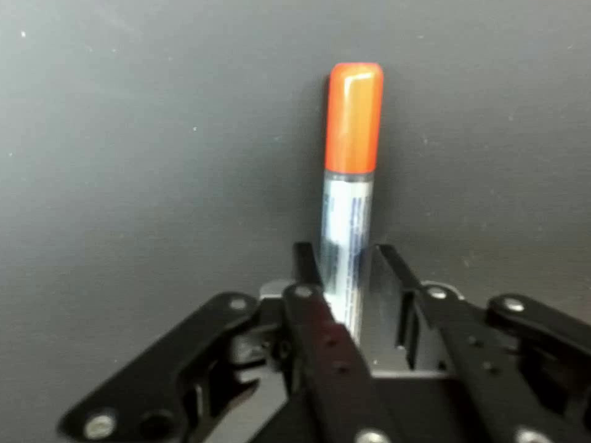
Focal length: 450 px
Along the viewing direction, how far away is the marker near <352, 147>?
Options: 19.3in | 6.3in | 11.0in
6.3in
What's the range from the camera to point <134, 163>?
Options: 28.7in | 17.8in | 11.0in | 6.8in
6.8in
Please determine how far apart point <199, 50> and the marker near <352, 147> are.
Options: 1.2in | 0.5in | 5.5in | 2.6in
2.6in
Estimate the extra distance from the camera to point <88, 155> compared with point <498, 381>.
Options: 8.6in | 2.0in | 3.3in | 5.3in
3.3in
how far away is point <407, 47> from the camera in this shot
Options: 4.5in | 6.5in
6.5in
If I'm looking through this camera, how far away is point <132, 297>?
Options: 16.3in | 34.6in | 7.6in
7.6in
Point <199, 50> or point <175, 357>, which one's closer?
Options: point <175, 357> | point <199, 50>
point <175, 357>
